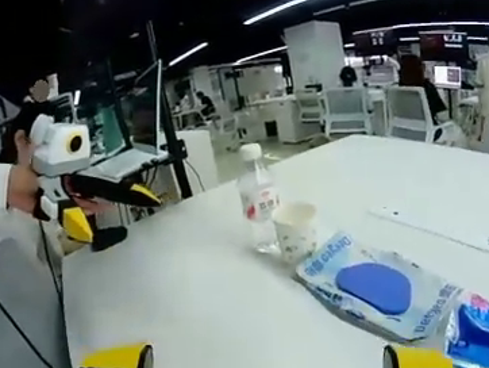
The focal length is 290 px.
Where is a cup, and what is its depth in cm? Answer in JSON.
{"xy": [293, 225], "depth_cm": 38.4}
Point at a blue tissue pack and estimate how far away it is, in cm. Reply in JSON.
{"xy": [374, 288], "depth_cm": 33.5}
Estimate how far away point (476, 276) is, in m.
0.314
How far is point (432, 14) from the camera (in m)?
3.658
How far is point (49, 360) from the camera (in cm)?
28.7
